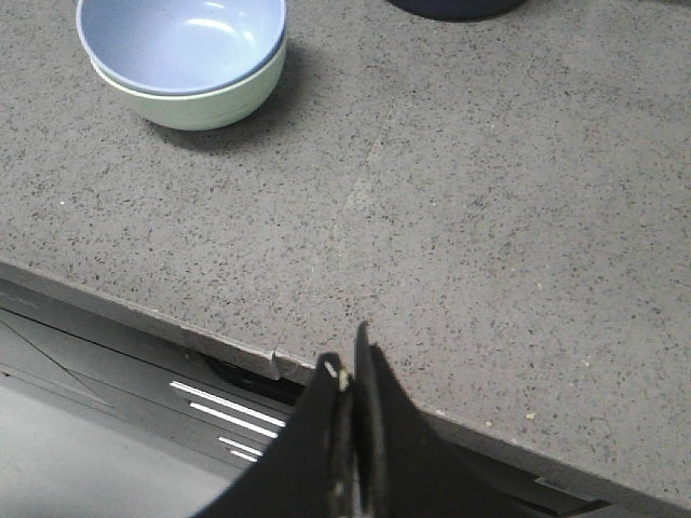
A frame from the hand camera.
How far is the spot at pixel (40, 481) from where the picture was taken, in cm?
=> That's 100.2 centimeters.
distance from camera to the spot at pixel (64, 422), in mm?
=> I'd say 1056 millimeters.
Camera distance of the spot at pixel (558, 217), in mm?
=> The spot at pixel (558, 217) sits about 348 millimeters away.
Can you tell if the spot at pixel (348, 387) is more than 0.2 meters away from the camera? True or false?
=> False
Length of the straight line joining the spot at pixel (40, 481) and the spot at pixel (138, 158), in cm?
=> Roughly 90.4 centimeters.
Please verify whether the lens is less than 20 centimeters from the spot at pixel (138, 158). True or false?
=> False
